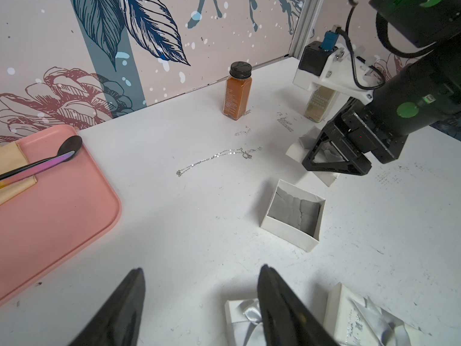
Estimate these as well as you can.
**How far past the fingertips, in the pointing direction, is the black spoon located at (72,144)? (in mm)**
Looks like 289mm.

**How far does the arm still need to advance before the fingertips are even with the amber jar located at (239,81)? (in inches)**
Around 14.4in forward.

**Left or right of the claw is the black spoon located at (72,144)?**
Confirmed: left.

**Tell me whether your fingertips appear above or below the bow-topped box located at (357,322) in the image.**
In the image, the fingertips are above the bow-topped box located at (357,322).

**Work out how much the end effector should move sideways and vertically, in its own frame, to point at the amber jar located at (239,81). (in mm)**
It's 77mm to the right and 38mm up in the gripper's frame.

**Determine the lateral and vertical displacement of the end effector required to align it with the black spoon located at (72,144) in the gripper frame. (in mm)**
You'd move 238mm to the left and 57mm down.

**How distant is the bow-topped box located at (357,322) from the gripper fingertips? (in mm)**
Something like 216mm.

